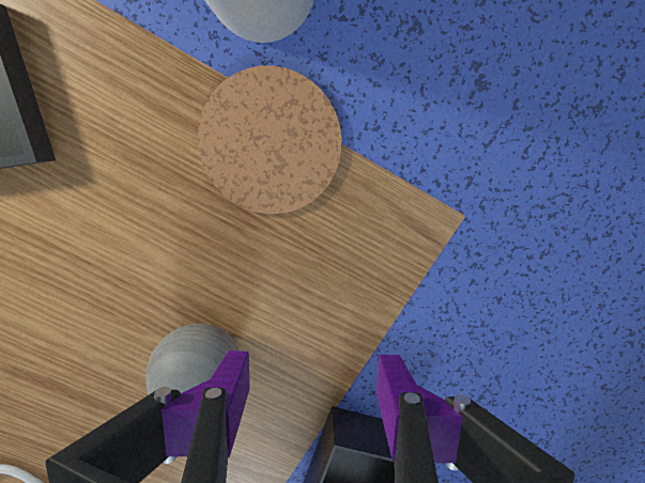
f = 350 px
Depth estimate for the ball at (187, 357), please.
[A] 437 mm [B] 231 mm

B

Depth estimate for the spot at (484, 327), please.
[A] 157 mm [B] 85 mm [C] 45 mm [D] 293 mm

D

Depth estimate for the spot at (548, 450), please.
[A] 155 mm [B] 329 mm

B

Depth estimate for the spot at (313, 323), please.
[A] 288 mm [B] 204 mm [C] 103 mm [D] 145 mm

A

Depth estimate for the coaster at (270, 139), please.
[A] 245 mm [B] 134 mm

A

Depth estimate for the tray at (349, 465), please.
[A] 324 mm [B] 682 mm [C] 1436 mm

A

